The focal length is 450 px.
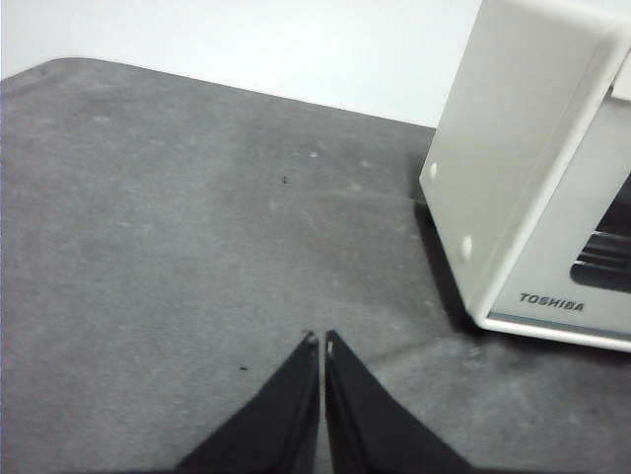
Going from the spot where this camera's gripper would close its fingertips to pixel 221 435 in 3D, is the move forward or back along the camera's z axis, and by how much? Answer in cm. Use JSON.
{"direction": "back", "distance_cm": 4.9}

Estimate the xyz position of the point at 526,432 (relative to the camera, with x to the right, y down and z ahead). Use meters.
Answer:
(0.115, 0.110, 0.254)

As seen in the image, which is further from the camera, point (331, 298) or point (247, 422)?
point (331, 298)

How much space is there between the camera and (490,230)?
0.273 meters

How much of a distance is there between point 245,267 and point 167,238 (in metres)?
0.064

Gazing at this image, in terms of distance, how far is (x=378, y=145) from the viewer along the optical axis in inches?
23.05

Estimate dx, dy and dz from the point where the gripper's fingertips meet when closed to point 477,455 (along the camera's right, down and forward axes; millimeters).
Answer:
(80, 84, 112)

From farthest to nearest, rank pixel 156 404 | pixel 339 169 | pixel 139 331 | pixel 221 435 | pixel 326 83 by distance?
pixel 326 83 → pixel 339 169 → pixel 139 331 → pixel 156 404 → pixel 221 435

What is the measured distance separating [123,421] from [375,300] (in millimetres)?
176

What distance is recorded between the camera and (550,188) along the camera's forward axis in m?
0.228

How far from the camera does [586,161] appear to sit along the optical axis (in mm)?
220

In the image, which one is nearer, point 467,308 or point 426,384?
point 426,384

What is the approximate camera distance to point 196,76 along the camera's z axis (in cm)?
66.1

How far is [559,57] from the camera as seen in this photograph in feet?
0.751

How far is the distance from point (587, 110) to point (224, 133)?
0.398 m

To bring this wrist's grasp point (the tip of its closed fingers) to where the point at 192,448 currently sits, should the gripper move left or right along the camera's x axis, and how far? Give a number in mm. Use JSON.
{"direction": "left", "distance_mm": 62}

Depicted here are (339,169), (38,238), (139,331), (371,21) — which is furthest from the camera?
(371,21)

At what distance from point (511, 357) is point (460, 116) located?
0.188 meters

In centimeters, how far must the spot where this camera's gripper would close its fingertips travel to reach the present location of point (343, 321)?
17.8

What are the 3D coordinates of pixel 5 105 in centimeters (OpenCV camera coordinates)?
(-33.3, -13.9, 47.0)

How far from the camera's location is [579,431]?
261 mm

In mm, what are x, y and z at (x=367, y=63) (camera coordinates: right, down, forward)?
(64, -249, 645)

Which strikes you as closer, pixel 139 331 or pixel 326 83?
pixel 139 331

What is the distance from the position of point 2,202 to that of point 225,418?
0.805ft

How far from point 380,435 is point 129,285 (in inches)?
9.95

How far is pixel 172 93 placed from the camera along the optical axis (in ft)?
1.948

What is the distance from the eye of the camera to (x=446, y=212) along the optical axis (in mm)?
353
